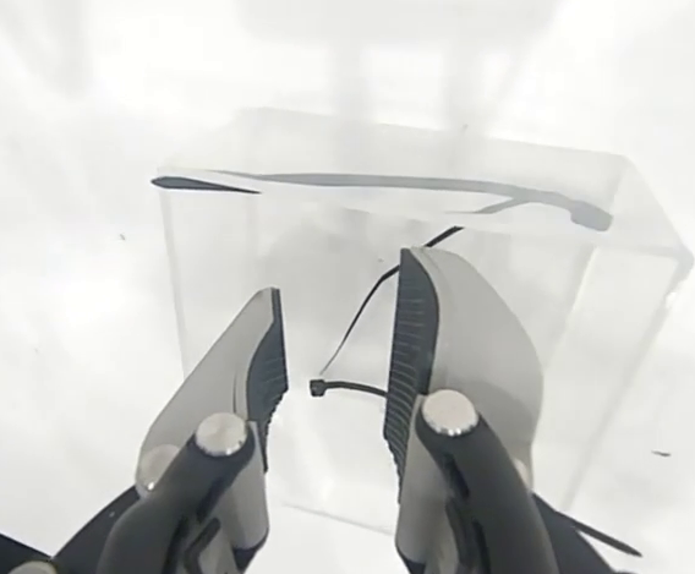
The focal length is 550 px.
(1) Would the spot at pixel column 636, row 280 be farther from the viewpoint than the spot at pixel column 514, row 381?
Solution: yes
(2) In this picture, how far from the camera is the spot at pixel column 240, row 258 in centimeters? No need to be exact. Just the number.
Solution: 16
(3) Is the spot at pixel column 339, row 269 more distant from the camera than 7 cm?
Solution: yes
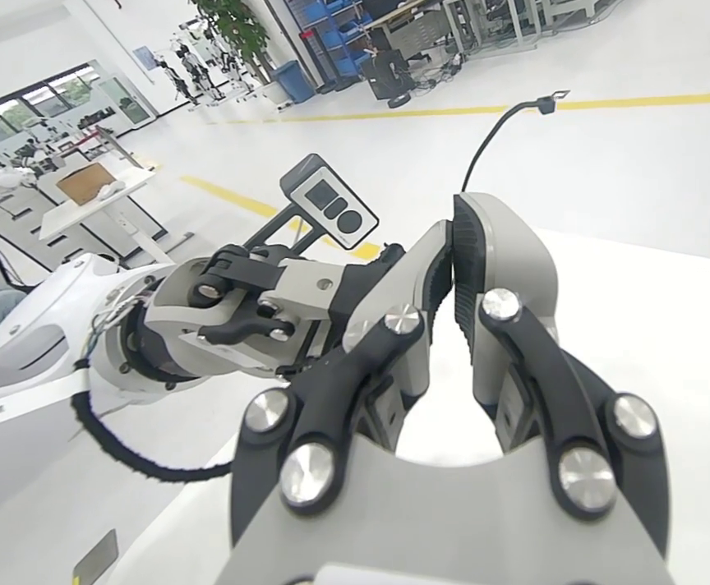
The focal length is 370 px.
(4) Would the spot at pixel column 360, row 125 be farther from the viewpoint than the spot at pixel column 464, row 344?
Solution: yes
(5) In this picture, how far from the camera is the spot at pixel column 215, row 306 in centimeters? No need to be exact. Just the number.
Solution: 19
(6) Is the spot at pixel column 619, row 439 more distant from the camera than 10 cm?
Solution: no
